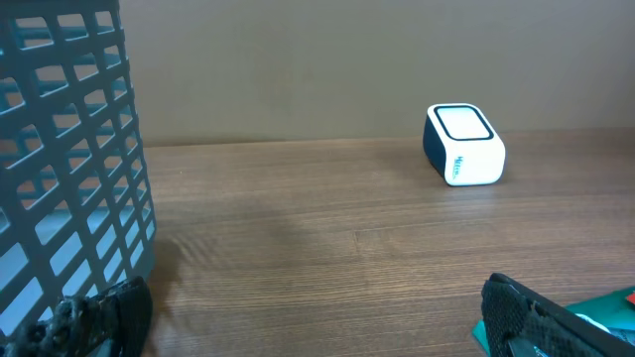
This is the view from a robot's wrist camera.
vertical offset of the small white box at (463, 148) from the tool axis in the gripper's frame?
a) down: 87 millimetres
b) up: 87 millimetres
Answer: a) down: 87 millimetres
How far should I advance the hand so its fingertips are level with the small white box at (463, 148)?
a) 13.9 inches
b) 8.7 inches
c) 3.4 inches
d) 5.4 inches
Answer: a) 13.9 inches
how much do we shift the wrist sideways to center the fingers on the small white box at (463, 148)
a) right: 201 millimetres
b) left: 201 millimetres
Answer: a) right: 201 millimetres
